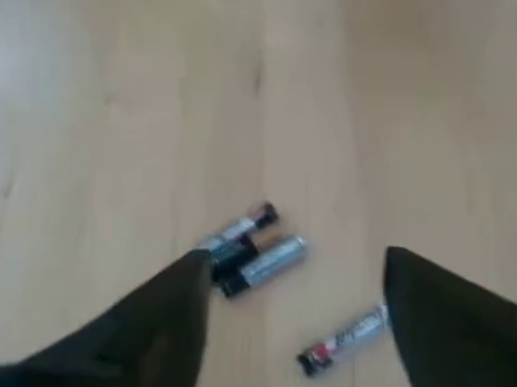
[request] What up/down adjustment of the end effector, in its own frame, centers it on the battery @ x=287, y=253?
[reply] 4 cm down.
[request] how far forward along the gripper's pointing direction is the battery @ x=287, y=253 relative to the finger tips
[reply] 10 cm.
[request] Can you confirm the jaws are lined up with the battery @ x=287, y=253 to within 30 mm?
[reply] No
